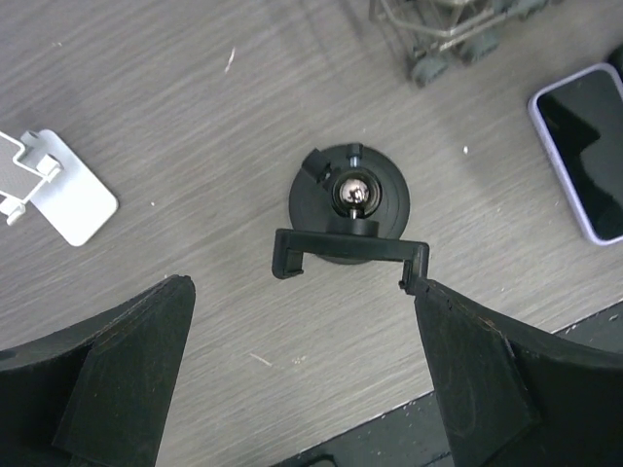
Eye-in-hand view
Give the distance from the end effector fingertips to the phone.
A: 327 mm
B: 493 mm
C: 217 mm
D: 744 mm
A
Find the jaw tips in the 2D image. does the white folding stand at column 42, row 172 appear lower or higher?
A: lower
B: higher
B
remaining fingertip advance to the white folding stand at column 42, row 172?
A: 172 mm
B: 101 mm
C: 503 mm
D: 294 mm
A
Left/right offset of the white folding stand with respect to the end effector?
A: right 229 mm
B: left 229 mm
B
